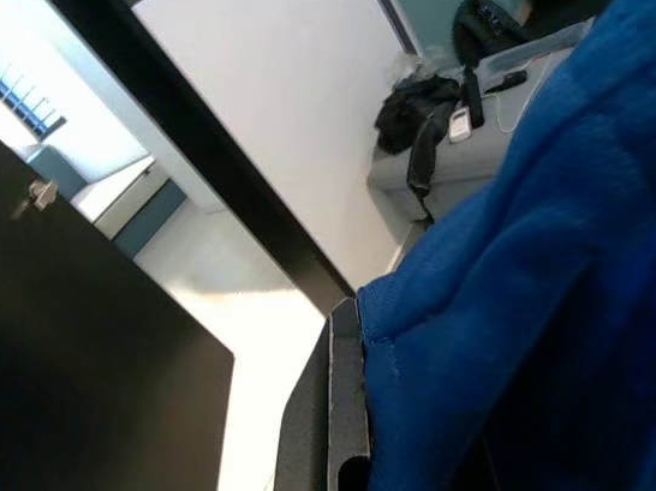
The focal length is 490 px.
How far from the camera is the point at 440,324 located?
66 mm

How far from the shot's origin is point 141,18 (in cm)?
87.9

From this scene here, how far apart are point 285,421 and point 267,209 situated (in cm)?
99.9

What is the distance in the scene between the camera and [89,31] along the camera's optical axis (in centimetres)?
91.4

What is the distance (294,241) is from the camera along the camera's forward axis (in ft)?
3.596

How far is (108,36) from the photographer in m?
0.904

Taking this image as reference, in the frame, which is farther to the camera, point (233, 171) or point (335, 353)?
point (233, 171)

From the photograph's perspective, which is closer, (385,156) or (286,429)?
(286,429)

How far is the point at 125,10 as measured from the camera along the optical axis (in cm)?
86.2

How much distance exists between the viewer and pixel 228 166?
1011 millimetres

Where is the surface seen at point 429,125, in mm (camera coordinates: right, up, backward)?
(232, 275, -1116)

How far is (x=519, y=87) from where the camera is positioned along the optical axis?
3.630 ft

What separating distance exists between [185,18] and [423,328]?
1018 millimetres

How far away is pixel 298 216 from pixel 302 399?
101.2 cm

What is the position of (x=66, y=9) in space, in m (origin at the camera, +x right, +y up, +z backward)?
(-0.479, 0.434, -0.897)

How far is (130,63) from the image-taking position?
926 mm

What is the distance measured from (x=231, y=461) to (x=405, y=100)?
0.956m

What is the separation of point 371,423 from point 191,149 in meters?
1.023

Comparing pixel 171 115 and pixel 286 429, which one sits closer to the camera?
pixel 286 429

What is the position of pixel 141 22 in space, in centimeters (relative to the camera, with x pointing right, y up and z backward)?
(-33.5, 40.1, -87.7)

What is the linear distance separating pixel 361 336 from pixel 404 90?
1149 mm
